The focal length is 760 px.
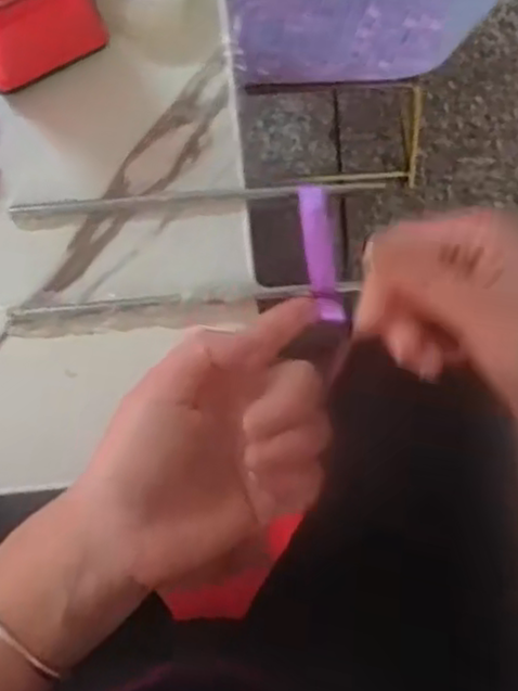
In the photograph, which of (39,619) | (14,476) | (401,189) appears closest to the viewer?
(39,619)

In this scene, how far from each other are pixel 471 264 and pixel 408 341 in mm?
40

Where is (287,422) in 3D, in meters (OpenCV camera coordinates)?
(0.011, 0.030, 0.311)

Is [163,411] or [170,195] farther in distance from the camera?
[170,195]

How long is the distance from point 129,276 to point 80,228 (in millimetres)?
33

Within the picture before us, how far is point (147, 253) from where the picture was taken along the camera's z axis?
0.360 m

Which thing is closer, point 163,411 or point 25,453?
point 163,411

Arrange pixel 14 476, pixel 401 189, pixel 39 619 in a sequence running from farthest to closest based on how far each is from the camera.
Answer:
pixel 401 189
pixel 14 476
pixel 39 619

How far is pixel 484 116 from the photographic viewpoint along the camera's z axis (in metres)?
1.173

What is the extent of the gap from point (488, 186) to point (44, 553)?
3.310 ft

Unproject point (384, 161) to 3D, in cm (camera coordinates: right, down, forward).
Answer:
(18.9, -28.0, 114.7)

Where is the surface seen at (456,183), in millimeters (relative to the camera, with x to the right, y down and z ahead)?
(295, -244, 1151)

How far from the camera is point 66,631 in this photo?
29.9 centimetres

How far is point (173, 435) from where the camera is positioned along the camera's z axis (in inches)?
11.99

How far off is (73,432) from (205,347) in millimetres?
86

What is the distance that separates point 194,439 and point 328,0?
58.8 centimetres

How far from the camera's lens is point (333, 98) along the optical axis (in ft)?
3.754

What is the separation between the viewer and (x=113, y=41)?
365 millimetres

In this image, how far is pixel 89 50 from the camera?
0.349 m

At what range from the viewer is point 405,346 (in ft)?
0.977

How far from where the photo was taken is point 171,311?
352 millimetres

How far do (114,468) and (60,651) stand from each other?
0.071 m

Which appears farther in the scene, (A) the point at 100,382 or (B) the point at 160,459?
(A) the point at 100,382
